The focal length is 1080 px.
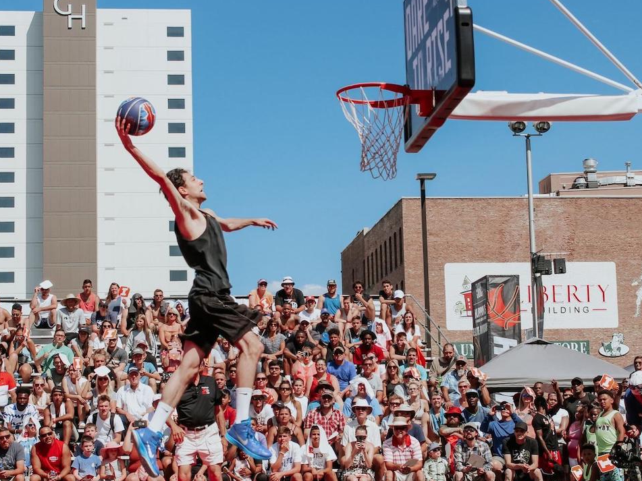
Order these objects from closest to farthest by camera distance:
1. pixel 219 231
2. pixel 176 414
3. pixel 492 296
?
pixel 219 231 < pixel 176 414 < pixel 492 296

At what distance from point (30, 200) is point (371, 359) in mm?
63969

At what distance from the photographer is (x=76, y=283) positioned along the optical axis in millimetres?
72942

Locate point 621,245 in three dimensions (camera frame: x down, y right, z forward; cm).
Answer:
(29, 1636, 5890)

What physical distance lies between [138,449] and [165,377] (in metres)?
8.48

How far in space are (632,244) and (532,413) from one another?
45.2 meters

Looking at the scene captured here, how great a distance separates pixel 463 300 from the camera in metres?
56.7

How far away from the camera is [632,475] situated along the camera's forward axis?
14.6 m

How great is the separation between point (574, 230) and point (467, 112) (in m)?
50.3

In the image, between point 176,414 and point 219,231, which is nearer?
point 219,231

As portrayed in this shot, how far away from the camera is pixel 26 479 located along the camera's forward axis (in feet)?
47.4

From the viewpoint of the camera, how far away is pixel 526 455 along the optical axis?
49.7 feet

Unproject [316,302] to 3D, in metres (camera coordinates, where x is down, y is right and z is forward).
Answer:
(1.11, -0.08, 19.25)

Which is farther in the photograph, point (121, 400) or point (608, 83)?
point (121, 400)

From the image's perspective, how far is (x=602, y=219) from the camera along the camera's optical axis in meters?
59.1

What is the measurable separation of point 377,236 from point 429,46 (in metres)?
55.0

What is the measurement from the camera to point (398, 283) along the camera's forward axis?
59435 mm

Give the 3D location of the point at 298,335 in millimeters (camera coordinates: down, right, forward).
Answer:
(1552, -374, 17640)

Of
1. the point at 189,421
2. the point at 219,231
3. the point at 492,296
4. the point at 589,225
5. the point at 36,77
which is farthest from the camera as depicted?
the point at 36,77

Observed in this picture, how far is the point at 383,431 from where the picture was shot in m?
15.5

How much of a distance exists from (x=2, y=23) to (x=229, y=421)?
65.5 m

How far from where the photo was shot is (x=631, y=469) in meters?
14.6

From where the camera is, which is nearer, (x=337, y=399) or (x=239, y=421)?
(x=239, y=421)
